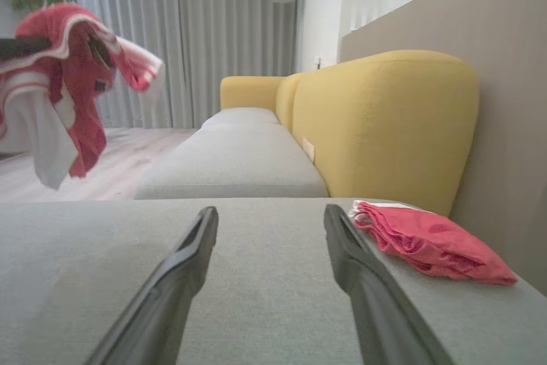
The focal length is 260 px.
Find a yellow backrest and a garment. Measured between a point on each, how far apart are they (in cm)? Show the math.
Yellow backrest: at (387, 106), depth ≈ 60.4 cm
Garment: at (29, 95), depth ≈ 24.6 cm
Offset in the image plane ≈ 51.7 cm
Depth offset = 60.4 - 24.6 = 35.8 cm
Distance = √(offset in the image plane² + depth offset²) = √(51.7² + 35.8²) = 62.9 cm
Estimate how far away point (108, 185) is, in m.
1.670
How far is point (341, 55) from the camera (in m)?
1.770
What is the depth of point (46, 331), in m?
0.236
